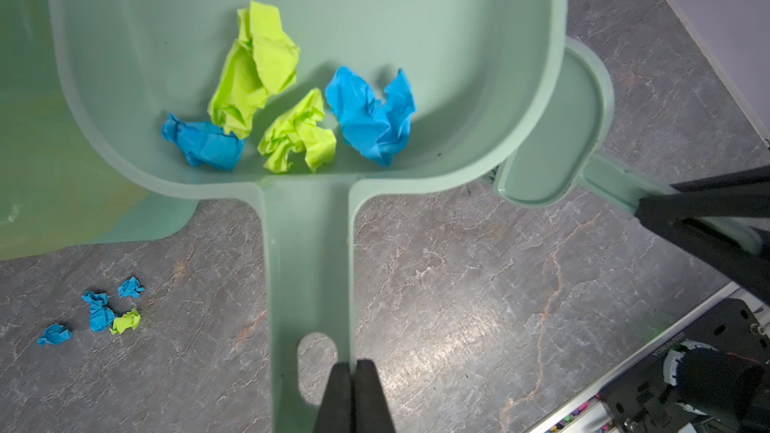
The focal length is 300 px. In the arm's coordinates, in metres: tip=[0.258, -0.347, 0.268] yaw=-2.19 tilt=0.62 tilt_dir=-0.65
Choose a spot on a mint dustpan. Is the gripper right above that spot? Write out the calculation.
Mint dustpan: pixel (453, 14)
Going straight down, the gripper lands at: (338, 293)
Gap right in the image ≈ 0.039 m
Gap up in the image ≈ 0.117 m
Image right, in the arm's axes = (cos(yaw), sin(yaw)) = (cos(-2.19), sin(-2.19)) = (-0.580, -0.814)
Image up, in the arm's axes = (-sin(yaw), cos(yaw)) = (0.814, -0.580)
Move = gap right × image right + gap up × image up = 0.039 × (-0.580, -0.814) + 0.117 × (0.814, -0.580) = (0.073, -0.100) m
Goal = tip + move = (0.258, -0.347) + (0.073, -0.100) = (0.331, -0.447) m
Distance to move = √(0.073² + (-0.100)²) = 0.124 m
Lined up (within 0.02 m)? 0.124 ≥ 0.02, so no
